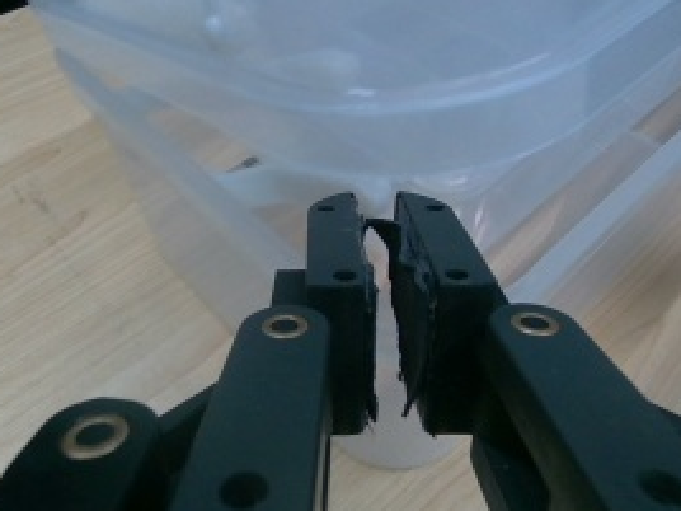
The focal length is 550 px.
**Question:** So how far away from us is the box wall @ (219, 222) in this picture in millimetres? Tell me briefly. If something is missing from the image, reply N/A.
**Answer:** Roughly 143 millimeters.

